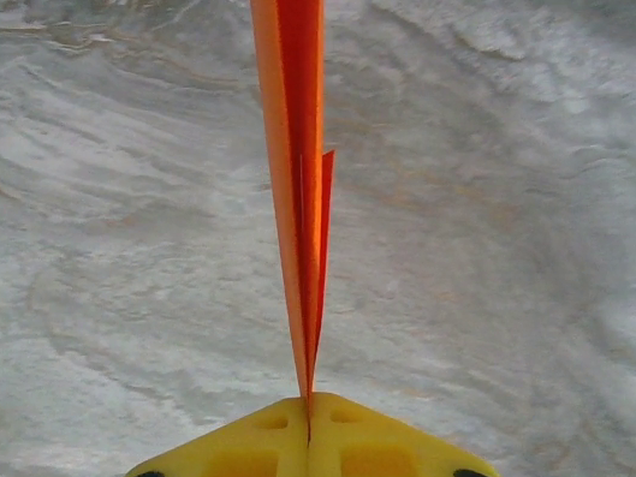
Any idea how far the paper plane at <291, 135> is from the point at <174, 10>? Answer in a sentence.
I'd say 194mm.
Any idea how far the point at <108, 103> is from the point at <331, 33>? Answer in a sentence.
I'd say 114mm.
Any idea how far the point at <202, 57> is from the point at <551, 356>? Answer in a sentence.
I'd say 220mm.
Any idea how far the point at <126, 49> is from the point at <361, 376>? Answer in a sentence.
I'd say 193mm.
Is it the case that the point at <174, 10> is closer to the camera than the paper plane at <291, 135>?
No.
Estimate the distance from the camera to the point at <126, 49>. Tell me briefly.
225mm from the camera.
